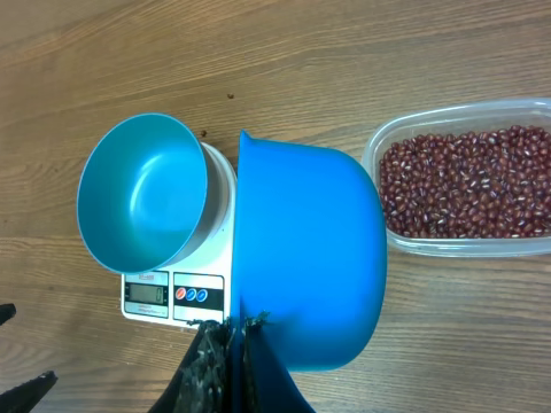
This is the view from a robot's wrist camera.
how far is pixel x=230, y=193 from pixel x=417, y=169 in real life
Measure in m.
0.192

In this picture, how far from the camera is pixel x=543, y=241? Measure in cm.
28.2

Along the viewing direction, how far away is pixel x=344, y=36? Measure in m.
0.433

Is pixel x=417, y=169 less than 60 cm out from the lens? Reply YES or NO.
YES

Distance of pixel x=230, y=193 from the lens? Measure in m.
0.415

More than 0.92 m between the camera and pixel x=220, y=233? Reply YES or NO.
NO

